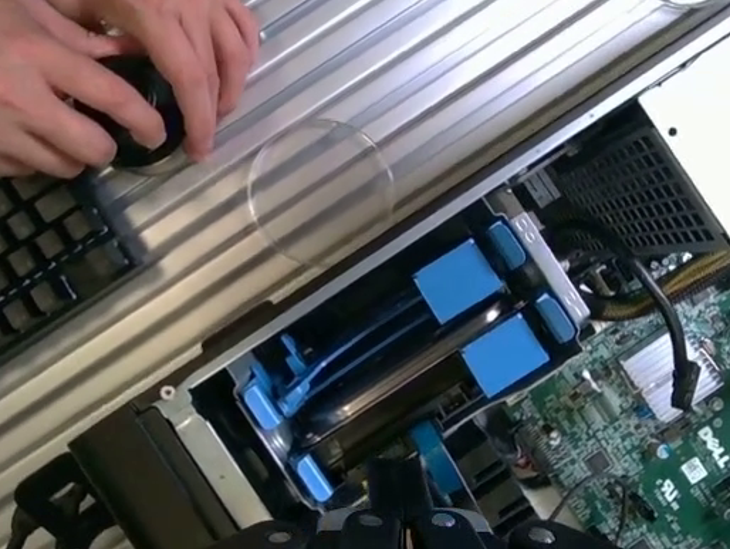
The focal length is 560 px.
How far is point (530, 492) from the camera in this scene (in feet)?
1.182

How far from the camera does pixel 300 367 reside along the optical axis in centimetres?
23.4

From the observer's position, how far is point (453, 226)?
210mm

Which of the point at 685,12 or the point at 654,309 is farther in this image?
the point at 685,12

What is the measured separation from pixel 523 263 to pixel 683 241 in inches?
2.61

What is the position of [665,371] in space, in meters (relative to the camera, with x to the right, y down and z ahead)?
(0.179, 0.058, 0.336)

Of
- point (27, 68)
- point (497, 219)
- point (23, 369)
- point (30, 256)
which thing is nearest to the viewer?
point (497, 219)

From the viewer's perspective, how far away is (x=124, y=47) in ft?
0.996

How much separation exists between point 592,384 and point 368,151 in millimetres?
202

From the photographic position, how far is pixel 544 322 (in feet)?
0.671

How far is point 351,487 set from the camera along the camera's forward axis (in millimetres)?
201

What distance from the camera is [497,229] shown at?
19.9 centimetres

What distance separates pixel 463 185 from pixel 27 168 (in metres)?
0.240

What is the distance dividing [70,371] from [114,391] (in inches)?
1.24

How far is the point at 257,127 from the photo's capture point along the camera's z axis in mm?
365

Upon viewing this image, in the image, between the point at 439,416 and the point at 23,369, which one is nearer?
the point at 439,416

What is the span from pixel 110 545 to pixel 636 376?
348 millimetres

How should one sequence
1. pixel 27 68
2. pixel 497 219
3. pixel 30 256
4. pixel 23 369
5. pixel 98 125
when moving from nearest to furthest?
pixel 497 219, pixel 27 68, pixel 98 125, pixel 30 256, pixel 23 369

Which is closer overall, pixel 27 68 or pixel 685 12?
pixel 27 68

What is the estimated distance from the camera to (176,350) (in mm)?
363

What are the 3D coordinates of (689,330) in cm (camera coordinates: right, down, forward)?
(19.9, 3.4, 34.5)

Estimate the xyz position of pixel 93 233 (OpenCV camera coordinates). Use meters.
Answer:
(-0.164, -0.024, 0.331)

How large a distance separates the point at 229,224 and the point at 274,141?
6.2 centimetres
